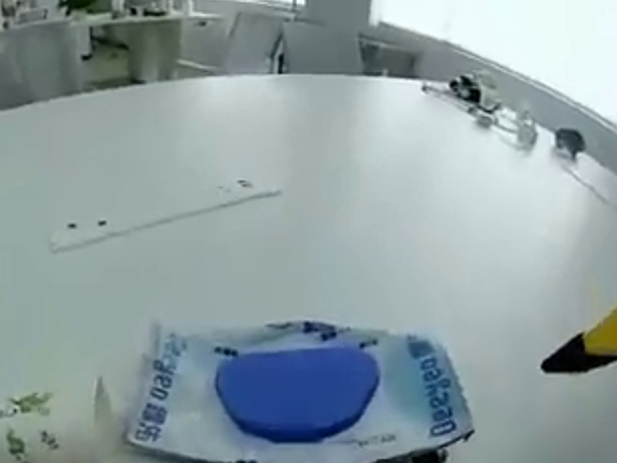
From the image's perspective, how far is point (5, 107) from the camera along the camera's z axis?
84.6 centimetres

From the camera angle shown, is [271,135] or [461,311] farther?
[271,135]

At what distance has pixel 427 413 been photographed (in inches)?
9.22

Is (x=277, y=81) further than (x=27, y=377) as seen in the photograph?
Yes

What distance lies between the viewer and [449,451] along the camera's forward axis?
0.273 m

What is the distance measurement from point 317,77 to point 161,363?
114.9cm

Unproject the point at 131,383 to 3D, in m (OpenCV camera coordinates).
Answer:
(-0.122, 0.106, 0.263)

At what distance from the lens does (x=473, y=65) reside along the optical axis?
2.260 meters

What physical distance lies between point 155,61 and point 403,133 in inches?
123.29

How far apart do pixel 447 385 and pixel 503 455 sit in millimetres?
110

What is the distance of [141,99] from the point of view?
0.830 meters

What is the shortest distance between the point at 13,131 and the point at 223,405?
26.73 inches

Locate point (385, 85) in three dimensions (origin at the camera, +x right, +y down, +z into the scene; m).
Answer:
(0.281, -0.496, 1.375)

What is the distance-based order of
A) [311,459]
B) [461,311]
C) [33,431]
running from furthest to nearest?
[461,311]
[311,459]
[33,431]

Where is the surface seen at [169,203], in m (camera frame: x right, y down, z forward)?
(-0.160, -0.035, 0.475)

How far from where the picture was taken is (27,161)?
52.2 centimetres

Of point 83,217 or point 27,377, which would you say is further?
point 83,217

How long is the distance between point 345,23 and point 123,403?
120.09 inches

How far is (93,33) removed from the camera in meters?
4.425

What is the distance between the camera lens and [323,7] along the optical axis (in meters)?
2.871

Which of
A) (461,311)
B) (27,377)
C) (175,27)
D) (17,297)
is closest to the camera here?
(27,377)

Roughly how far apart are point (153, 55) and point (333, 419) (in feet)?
12.270

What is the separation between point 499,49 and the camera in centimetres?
215.5
